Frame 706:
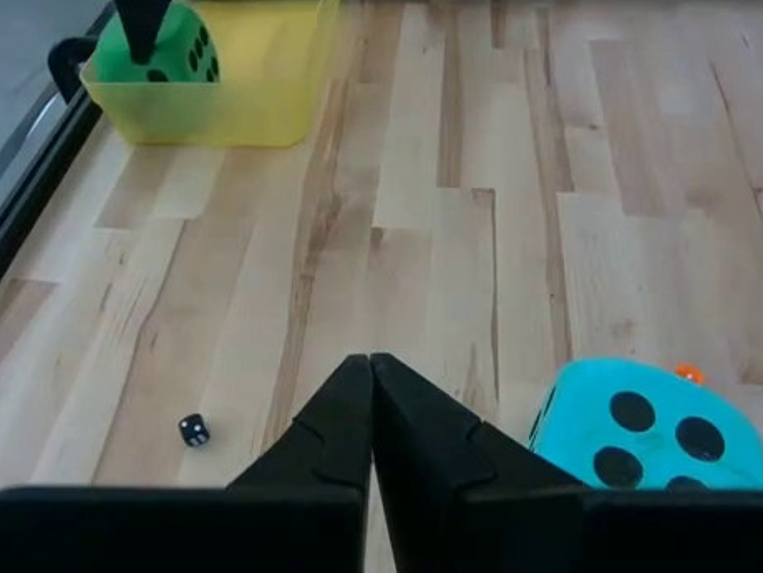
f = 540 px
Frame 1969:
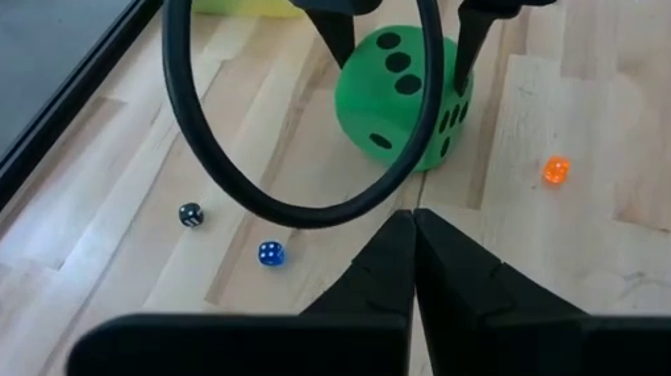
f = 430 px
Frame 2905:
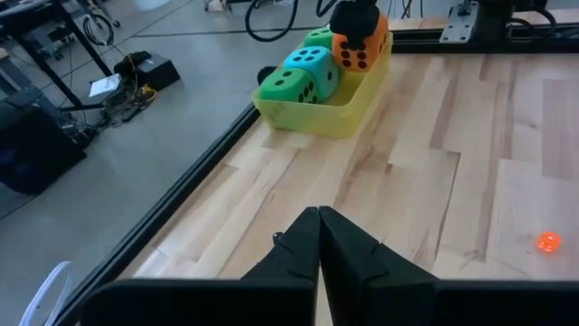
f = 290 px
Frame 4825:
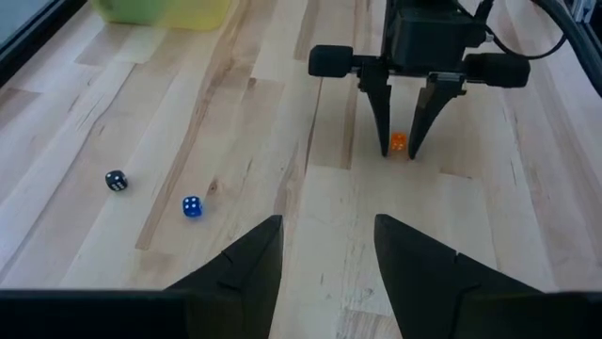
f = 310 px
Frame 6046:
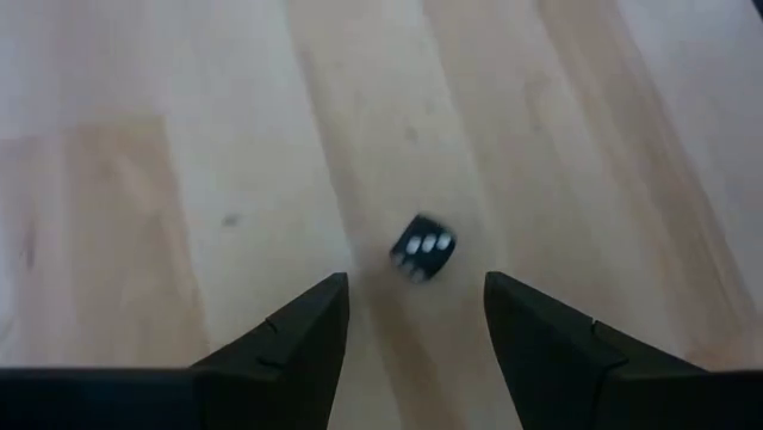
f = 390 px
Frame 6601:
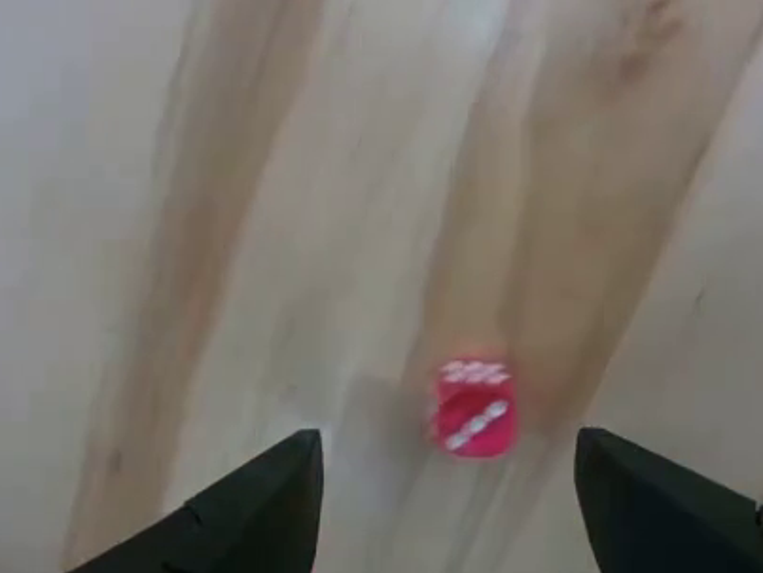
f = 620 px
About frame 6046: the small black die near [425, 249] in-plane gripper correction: 0.1 centimeters to the right; 1.1 centimeters up
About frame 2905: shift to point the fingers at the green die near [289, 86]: 1.5 centimeters to the left; 1.4 centimeters up
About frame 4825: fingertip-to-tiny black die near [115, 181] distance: 24.3 centimeters
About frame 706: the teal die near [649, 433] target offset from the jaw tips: 12.0 centimeters to the right; 7.4 centimeters down; 8.2 centimeters forward
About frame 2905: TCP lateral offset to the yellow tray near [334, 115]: 5.4 centimeters to the right
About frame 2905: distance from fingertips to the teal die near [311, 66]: 44.7 centimeters
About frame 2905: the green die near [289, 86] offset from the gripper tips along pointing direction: 39.4 centimeters
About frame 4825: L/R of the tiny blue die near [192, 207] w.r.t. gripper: left
